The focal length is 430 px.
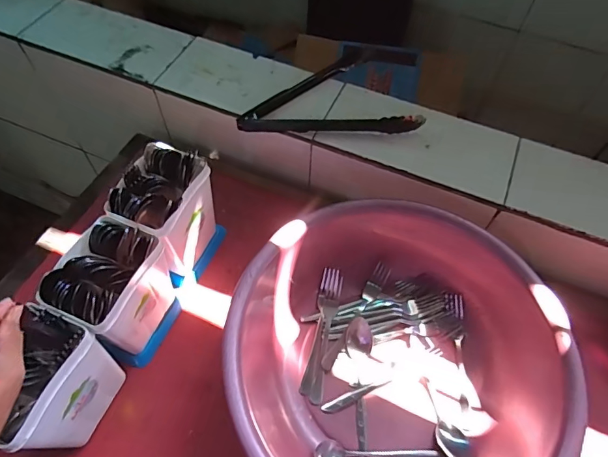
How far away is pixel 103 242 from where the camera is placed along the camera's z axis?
19.44 inches

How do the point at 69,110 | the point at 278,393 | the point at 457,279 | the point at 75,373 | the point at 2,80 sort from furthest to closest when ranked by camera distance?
1. the point at 69,110
2. the point at 2,80
3. the point at 457,279
4. the point at 278,393
5. the point at 75,373

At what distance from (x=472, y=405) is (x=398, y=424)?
0.336 feet

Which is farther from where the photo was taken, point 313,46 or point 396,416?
point 313,46

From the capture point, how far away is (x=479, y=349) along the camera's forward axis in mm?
584

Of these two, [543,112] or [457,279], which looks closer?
[457,279]

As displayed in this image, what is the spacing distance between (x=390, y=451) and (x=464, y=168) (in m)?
0.418

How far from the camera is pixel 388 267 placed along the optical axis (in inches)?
25.49

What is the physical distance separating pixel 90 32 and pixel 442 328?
2.704ft

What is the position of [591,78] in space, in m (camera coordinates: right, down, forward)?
(0.959, -0.499, 1.422)

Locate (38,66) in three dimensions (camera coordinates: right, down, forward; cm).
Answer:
(-75.7, -46.1, 121.3)

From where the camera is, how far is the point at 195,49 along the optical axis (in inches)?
30.81

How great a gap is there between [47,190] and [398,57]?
1264 mm

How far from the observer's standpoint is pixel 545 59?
1425mm

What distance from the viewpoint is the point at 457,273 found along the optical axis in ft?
2.042

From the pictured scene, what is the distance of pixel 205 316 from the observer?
0.648 meters

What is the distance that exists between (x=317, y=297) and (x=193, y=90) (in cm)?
41.4

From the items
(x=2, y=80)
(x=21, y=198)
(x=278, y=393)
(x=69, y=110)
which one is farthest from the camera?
(x=21, y=198)

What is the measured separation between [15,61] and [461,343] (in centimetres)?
131.9

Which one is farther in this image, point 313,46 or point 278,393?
point 313,46

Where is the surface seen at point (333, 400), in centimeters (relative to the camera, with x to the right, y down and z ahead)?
(3.9, 22.5, 55.9)

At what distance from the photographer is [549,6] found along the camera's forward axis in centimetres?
131.5

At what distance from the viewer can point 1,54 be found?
1.137m
